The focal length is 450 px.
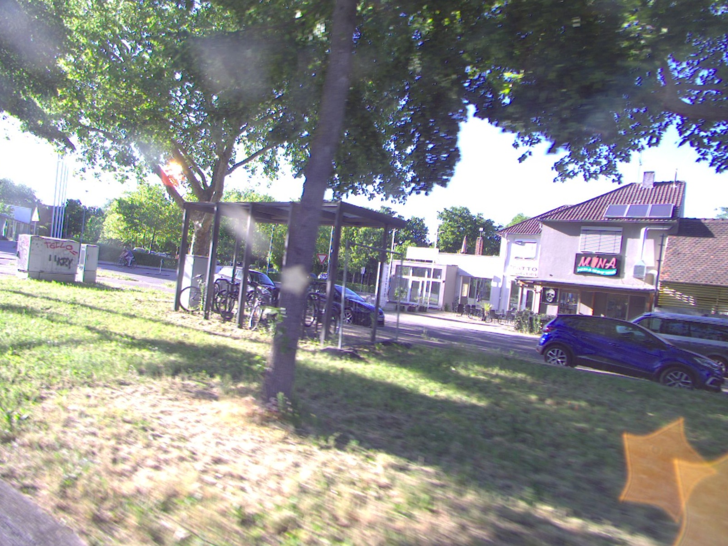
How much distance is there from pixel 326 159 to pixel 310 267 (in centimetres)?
95

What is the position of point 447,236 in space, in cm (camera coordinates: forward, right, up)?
(7854, 1429, 599)

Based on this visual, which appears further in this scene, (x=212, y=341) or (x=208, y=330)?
(x=208, y=330)

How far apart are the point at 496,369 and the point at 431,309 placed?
29.8m

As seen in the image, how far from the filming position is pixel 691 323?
1733 centimetres

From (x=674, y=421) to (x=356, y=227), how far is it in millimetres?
7320

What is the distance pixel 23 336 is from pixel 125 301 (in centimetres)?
587

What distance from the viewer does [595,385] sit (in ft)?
24.6

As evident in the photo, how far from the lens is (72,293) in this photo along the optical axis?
1166 cm

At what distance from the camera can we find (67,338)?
6071 mm

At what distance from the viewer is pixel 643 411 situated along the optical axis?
6.26 metres

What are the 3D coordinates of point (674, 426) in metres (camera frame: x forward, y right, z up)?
(5.58, 3.79, -1.80)

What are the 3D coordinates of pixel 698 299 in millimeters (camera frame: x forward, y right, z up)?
(20170, 14595, -1127)

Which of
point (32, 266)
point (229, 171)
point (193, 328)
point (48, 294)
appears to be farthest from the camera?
point (229, 171)

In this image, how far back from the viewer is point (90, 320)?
8322 millimetres

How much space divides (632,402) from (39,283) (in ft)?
51.7

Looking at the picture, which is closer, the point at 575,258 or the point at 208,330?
the point at 208,330

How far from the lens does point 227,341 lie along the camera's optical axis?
26.1ft

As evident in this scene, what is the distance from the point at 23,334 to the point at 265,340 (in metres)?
3.81

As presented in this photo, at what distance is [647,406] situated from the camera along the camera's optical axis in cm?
651

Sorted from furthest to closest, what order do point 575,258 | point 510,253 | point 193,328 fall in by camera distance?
point 510,253
point 575,258
point 193,328

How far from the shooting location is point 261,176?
27.5 m

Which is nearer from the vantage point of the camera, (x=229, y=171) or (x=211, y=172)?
(x=229, y=171)
